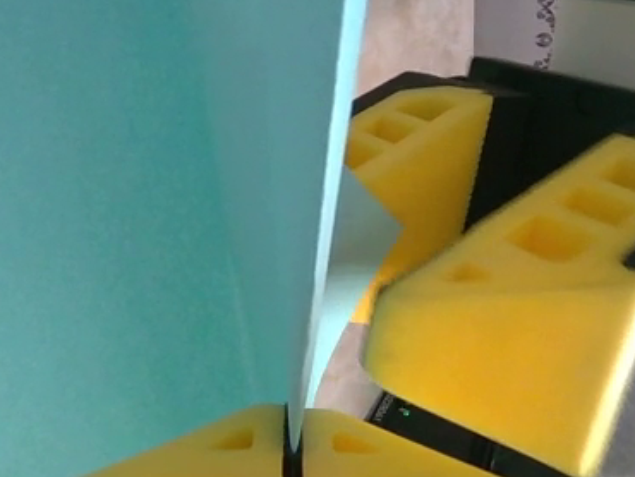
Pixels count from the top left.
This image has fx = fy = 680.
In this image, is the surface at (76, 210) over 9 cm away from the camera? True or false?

True.

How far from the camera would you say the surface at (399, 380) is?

Approximately 10.0 cm.

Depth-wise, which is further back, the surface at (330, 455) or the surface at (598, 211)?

The surface at (598, 211).

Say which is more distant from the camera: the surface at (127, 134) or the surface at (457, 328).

The surface at (127, 134).

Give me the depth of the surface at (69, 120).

Approximately 18.3 cm.

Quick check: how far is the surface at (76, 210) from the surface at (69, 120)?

Approximately 2.5 cm.

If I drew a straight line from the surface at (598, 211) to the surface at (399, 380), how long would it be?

Approximately 4.3 cm.

